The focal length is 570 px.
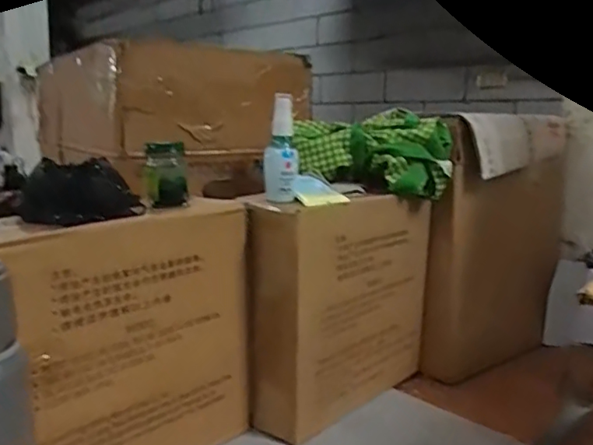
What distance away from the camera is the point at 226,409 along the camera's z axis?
63.8cm

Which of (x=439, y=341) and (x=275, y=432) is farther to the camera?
(x=439, y=341)

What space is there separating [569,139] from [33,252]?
0.903 m

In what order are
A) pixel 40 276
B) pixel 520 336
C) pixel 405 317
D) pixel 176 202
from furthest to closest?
pixel 520 336 → pixel 405 317 → pixel 176 202 → pixel 40 276

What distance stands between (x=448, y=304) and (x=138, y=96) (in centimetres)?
52.4

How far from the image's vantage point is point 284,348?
2.084ft

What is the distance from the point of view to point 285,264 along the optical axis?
611 mm

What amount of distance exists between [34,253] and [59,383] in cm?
12.1

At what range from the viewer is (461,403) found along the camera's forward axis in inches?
32.40

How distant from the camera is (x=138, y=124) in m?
0.788

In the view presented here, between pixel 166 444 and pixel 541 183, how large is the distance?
0.701 m

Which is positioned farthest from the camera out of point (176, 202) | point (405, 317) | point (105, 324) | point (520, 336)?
point (520, 336)

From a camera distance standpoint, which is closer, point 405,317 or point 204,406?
point 204,406

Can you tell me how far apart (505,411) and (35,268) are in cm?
65.3

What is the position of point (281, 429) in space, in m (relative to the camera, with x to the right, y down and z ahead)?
(-0.018, 0.241, 0.659)

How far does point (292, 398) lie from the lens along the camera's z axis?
2.108ft

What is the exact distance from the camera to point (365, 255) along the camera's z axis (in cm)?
70.1

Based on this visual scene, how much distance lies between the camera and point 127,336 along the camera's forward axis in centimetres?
53.9

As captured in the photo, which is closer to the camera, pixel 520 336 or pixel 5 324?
pixel 5 324

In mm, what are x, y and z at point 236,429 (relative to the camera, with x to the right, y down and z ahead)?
(-69, 236, 648)

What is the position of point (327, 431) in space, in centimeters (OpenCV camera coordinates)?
(3.6, 24.8, 67.3)

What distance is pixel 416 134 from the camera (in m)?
0.735

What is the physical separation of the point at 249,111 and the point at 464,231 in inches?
14.40
